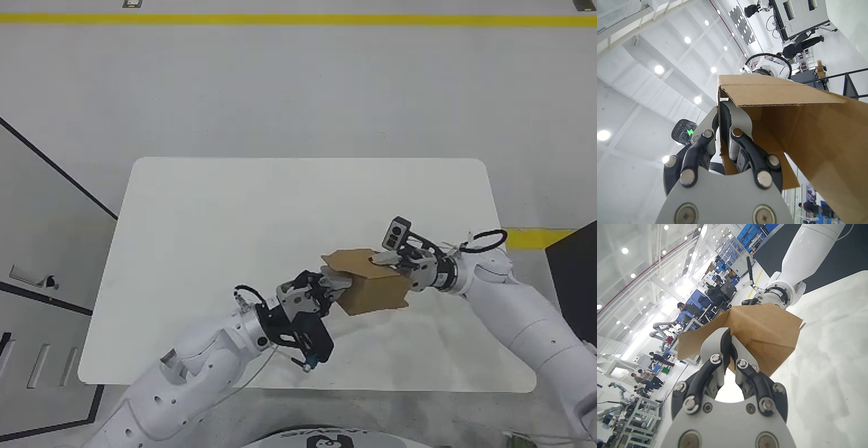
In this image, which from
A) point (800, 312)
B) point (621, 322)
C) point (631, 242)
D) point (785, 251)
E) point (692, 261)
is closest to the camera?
point (800, 312)

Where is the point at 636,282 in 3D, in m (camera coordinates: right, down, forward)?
(-4.359, -2.566, 4.445)

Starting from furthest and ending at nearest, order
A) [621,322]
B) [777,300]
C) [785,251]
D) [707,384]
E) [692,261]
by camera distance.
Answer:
[692,261] > [621,322] > [785,251] > [777,300] > [707,384]

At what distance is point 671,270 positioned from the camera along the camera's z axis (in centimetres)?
584.2

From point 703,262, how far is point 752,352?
8172mm

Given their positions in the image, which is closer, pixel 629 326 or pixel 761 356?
pixel 761 356

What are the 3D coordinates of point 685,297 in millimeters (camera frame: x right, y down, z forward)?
(-2708, -2445, 6234)

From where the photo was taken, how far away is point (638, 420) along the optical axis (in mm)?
2649

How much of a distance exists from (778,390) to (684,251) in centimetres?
785.2

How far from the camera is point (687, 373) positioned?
10.725 ft

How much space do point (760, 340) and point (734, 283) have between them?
20.452ft

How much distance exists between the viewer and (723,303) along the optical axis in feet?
12.10

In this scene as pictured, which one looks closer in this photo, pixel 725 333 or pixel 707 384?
pixel 707 384

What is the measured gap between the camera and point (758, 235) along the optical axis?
483.9cm

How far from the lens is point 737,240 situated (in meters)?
4.88

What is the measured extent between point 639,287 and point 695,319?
406.5cm

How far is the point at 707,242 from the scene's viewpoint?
19.737 ft

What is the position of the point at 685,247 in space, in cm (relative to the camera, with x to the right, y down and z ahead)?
(-249.7, -516.9, 552.7)

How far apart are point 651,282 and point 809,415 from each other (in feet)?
23.67

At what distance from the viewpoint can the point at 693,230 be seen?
5.61 m

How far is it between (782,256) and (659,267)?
6385mm

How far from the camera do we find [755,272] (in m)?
4.08

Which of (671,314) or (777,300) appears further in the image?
(671,314)
